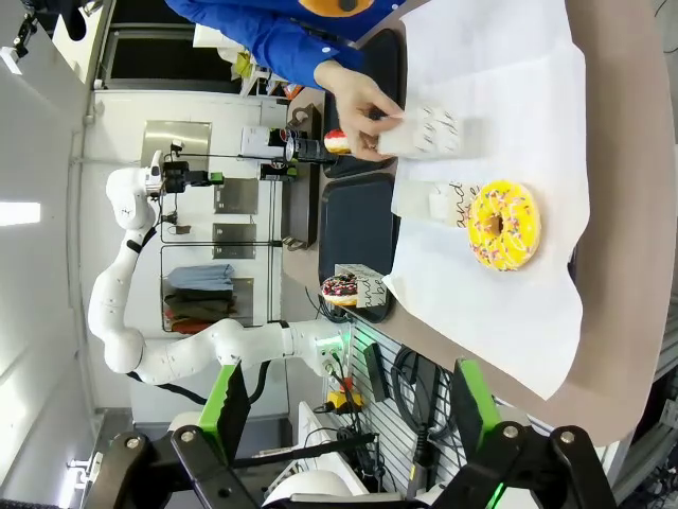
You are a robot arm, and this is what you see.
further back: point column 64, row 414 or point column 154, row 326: point column 154, row 326
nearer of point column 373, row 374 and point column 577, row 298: point column 577, row 298
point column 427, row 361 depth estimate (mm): 771
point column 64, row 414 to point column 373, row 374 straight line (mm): 3858
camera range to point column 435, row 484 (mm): 742
